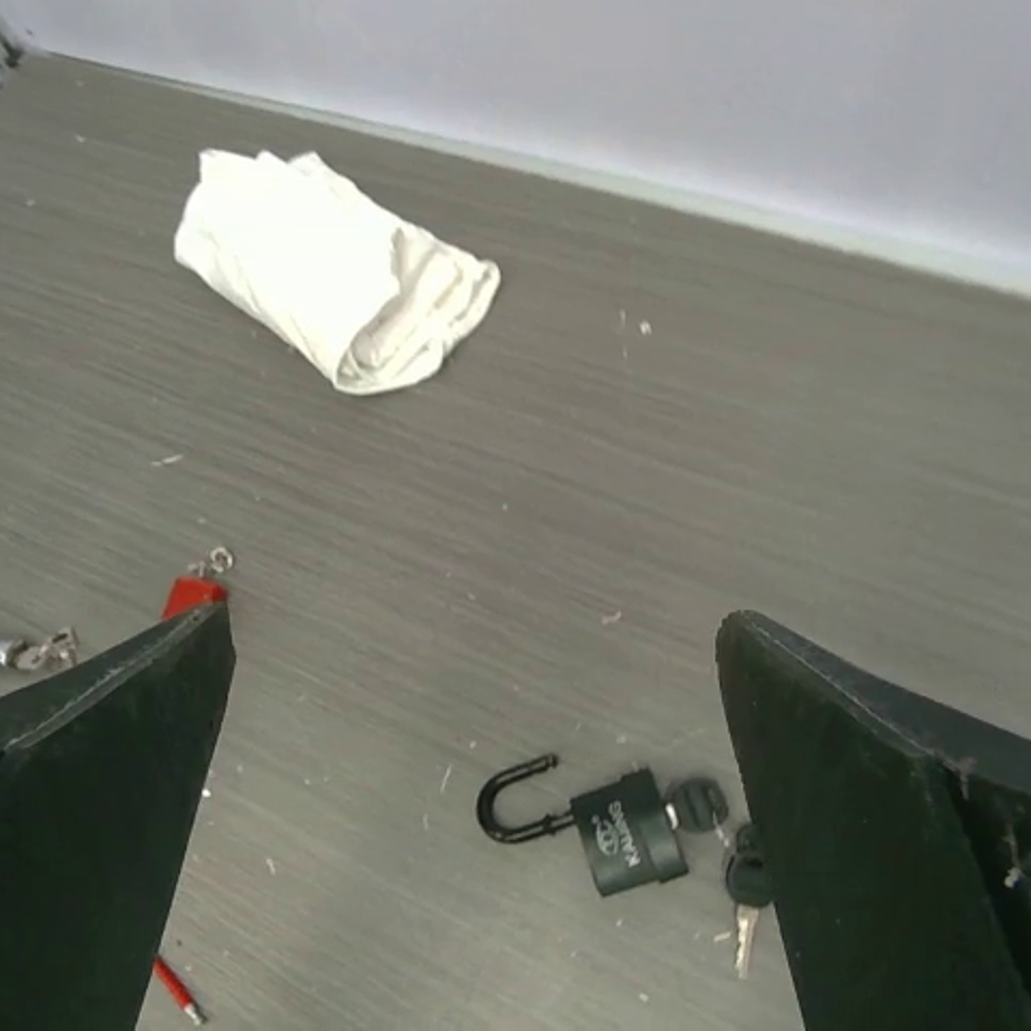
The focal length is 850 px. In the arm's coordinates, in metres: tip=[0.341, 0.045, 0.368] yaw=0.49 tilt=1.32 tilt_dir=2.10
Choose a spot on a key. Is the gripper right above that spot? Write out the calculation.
Key: pixel (746, 875)
Going straight down, the gripper lands at: (579, 825)
Error right in the picture ≈ 0.084 m
Error up in the picture ≈ -0.025 m
Picture right, in the arm's axes = (cos(yaw), sin(yaw)) = (cos(0.49), sin(0.49)) = (0.882, 0.471)
Picture up, in the arm's axes = (-sin(yaw), cos(yaw)) = (-0.471, 0.882)
Move = error right × picture right + error up × picture up = 0.084 × (0.882, 0.471) + (-0.025) × (-0.471, 0.882) = (0.086, 0.018) m
New position = tip + move = (0.341, 0.045) + (0.086, 0.018) = (0.427, 0.063) m
Distance to move = √(0.086² + 0.018²) = 0.088 m
Lined up (within 0.02 m)? 0.088 ≥ 0.02, so no
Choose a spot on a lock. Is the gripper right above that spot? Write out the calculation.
Lock: pixel (621, 821)
Going straight down, the gripper lands at: (579, 825)
Error right in the picture ≈ 0.022 m
Error up in the picture ≈ 0.002 m
Picture right, in the arm's axes = (cos(yaw), sin(yaw)) = (cos(0.49), sin(0.49)) = (0.882, 0.471)
Picture up, in the arm's axes = (-sin(yaw), cos(yaw)) = (-0.471, 0.882)
Move = error right × picture right + error up × picture up = 0.022 × (0.882, 0.471) + 0.002 × (-0.471, 0.882) = (0.018, 0.012) m
New position = tip + move = (0.341, 0.045) + (0.018, 0.012) = (0.359, 0.057) m
Distance to move = √(0.018² + 0.012²) = 0.022 m
Lined up (within 0.02 m)? 0.022 ≥ 0.02, so no
